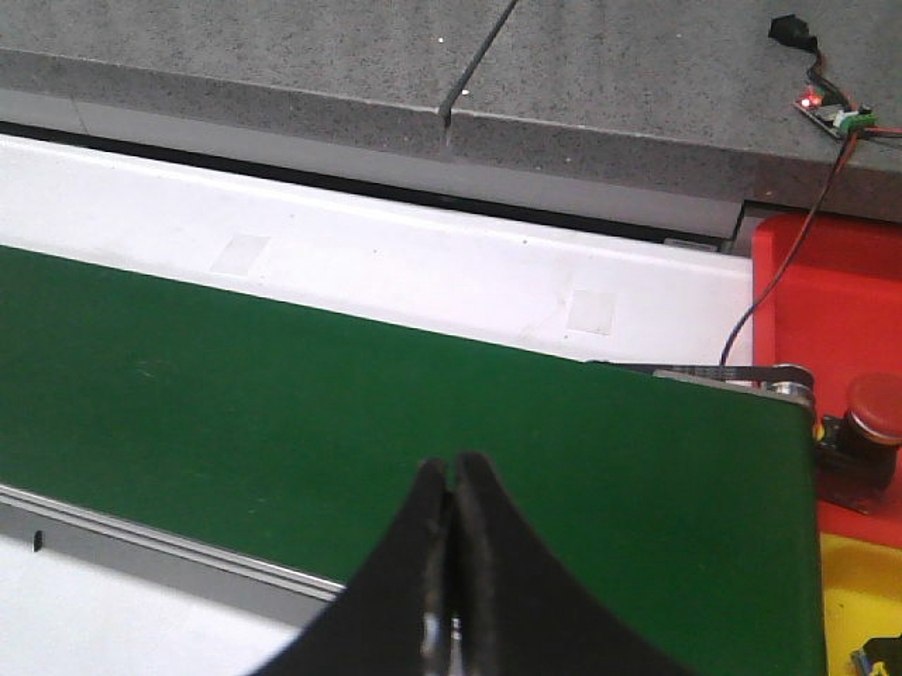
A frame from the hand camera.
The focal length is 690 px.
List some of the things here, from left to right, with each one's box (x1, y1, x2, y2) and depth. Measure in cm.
- green board: [0, 248, 824, 676], 34.8 cm
- red plastic bin: [753, 215, 902, 548], 48.1 cm
- yellow plastic bin: [822, 534, 902, 676], 34.7 cm
- red push button: [847, 373, 902, 445], 33.9 cm

